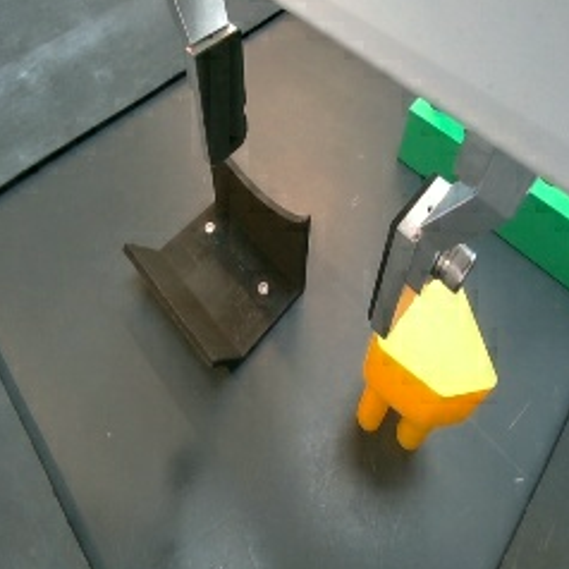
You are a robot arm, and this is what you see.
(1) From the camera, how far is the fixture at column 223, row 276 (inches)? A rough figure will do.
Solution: 13
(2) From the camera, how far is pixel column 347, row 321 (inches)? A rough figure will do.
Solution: 13
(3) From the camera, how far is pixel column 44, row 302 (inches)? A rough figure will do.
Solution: 13
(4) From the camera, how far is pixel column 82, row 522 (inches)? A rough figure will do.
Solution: 10
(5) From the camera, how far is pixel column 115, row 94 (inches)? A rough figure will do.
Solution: 18
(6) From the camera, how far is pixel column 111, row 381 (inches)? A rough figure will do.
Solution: 12
